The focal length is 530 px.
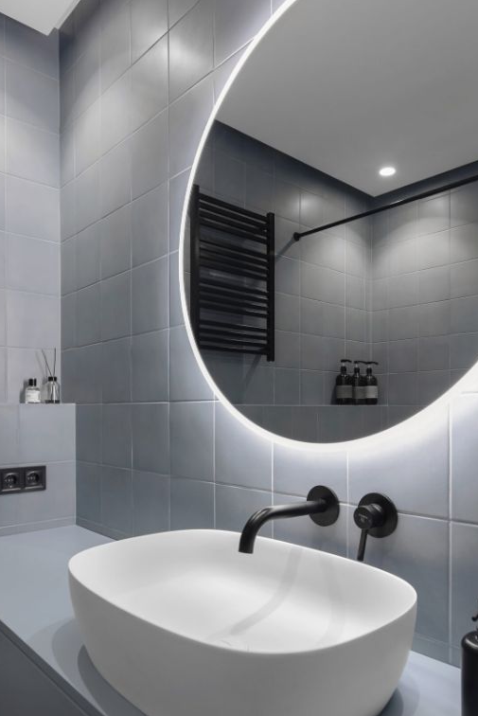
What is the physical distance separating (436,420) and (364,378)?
0.18 m

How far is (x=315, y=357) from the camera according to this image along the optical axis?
114cm

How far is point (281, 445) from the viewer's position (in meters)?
1.19

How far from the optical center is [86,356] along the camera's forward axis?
1979mm

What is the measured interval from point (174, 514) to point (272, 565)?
19.8 inches

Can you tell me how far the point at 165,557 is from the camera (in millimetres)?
1139

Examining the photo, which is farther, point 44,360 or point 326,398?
point 44,360

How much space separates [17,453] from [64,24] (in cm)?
167

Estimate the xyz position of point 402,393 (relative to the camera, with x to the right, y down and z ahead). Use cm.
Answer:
(30, 7, 96)

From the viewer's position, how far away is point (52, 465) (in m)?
1.95

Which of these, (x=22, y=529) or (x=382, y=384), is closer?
(x=382, y=384)

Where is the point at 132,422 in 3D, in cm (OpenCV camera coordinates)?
(-33, 21, 169)

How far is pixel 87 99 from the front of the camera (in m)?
2.07

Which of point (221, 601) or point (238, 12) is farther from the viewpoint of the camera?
point (238, 12)

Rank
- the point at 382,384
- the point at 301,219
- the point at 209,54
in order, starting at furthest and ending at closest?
the point at 209,54, the point at 301,219, the point at 382,384

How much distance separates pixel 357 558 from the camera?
3.16ft

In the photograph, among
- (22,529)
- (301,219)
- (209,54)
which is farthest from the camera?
(22,529)

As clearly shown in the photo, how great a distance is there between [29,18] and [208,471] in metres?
1.72

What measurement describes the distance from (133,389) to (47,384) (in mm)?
553

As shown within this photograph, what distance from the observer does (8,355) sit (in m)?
2.04

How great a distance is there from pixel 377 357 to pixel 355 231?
0.86 ft

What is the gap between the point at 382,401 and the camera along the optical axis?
99cm

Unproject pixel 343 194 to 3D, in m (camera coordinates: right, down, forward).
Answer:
(0.21, -0.33, 1.12)
